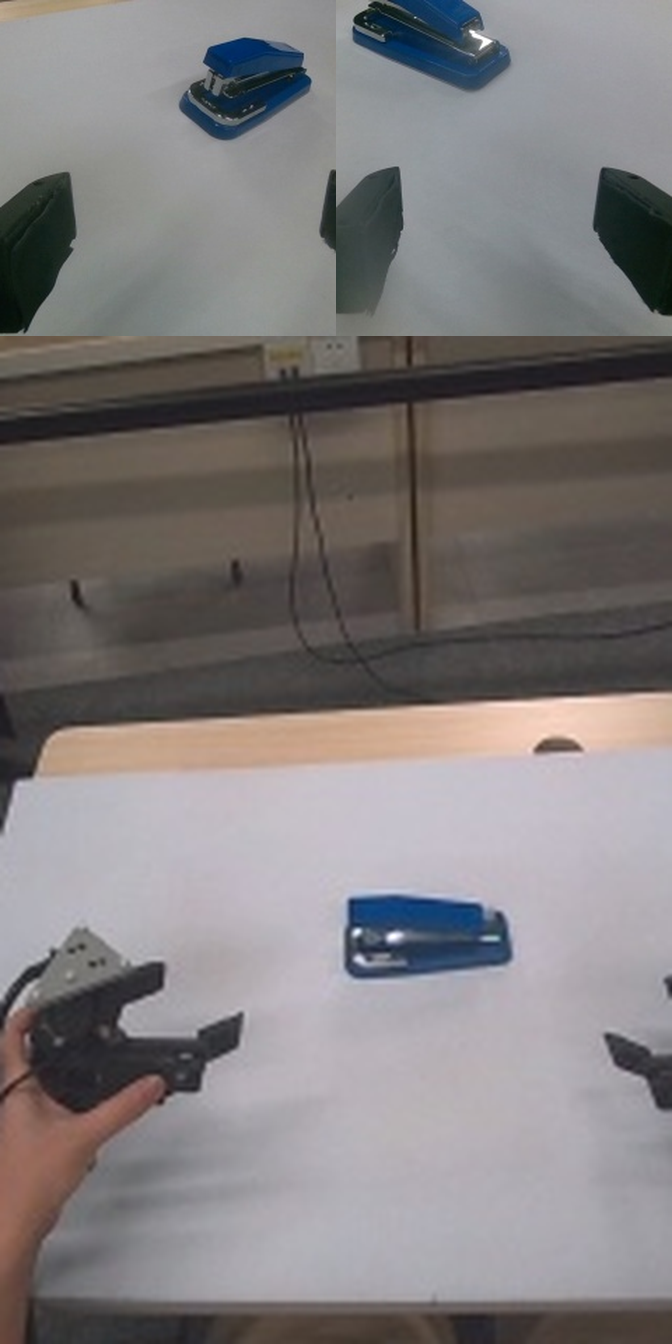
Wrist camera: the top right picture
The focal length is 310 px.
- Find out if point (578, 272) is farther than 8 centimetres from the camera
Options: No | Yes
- Yes
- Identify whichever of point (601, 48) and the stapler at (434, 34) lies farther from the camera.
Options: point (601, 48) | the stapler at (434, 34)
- point (601, 48)
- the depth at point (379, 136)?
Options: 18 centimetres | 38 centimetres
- 18 centimetres
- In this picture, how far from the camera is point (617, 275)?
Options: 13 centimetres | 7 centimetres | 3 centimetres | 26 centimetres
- 13 centimetres
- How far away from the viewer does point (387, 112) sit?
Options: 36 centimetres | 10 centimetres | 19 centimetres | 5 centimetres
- 19 centimetres
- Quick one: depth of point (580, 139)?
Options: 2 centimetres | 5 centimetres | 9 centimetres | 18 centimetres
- 18 centimetres
